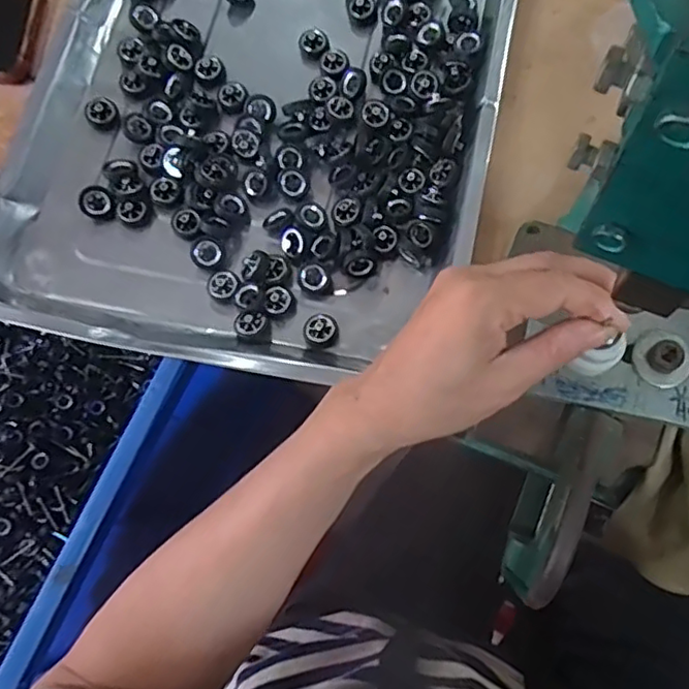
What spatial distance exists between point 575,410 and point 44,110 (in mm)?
368

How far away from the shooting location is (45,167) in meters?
0.42

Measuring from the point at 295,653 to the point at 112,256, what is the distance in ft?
0.92

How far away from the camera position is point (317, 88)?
1.364ft

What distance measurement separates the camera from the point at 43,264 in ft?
1.35

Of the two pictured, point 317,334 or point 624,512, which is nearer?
point 624,512

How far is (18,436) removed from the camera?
0.66m

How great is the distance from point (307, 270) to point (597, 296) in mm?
178

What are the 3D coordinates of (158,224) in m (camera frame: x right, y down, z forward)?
(-0.113, -0.075, 0.410)

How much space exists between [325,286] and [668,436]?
20.8cm

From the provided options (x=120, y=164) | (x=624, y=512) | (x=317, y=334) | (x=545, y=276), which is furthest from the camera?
(x=120, y=164)

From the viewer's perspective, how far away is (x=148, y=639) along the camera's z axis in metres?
0.31

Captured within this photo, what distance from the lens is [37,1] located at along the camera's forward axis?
46.7cm

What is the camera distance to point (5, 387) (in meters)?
0.71

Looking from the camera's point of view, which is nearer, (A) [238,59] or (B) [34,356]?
(A) [238,59]

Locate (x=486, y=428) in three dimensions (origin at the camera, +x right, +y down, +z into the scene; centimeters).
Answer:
(7.5, 4.4, 32.5)

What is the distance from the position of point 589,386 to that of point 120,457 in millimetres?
424

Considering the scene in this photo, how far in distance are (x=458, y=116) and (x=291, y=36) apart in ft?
0.43

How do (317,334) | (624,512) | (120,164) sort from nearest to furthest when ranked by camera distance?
1. (624,512)
2. (317,334)
3. (120,164)

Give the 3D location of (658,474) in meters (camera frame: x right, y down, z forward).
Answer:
(0.162, 0.067, 0.310)

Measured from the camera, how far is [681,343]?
0.30m

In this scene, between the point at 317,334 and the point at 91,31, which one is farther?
the point at 91,31

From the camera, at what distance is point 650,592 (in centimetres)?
44.5
